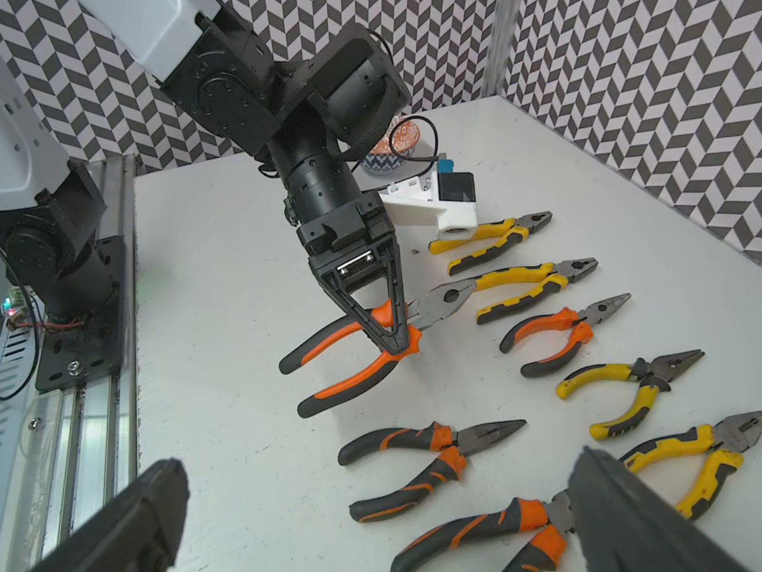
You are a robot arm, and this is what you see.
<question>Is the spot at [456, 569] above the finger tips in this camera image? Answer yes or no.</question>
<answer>No</answer>
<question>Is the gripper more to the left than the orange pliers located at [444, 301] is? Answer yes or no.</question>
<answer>Yes</answer>
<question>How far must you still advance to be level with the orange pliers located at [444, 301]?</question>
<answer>Approx. 21.3cm</answer>
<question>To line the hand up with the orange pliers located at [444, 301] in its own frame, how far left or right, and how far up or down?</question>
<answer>Right by 7.6cm / down by 10.1cm</answer>
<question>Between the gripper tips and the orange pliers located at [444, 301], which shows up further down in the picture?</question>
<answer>The gripper tips</answer>
